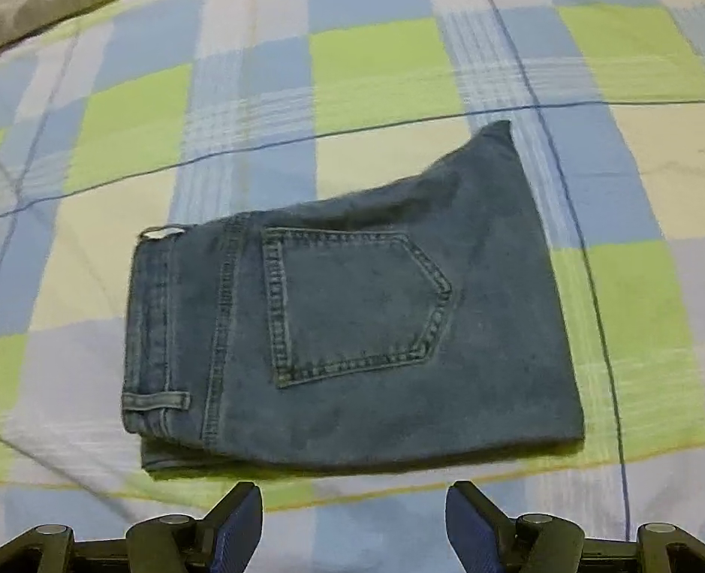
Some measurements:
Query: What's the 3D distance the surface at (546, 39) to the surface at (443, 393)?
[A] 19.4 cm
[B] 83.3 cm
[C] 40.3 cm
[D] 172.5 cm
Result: [C] 40.3 cm
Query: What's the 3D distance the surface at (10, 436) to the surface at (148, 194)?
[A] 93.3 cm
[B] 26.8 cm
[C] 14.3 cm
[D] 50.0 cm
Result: [B] 26.8 cm
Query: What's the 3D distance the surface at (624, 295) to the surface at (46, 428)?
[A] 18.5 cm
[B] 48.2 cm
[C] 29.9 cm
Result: [B] 48.2 cm
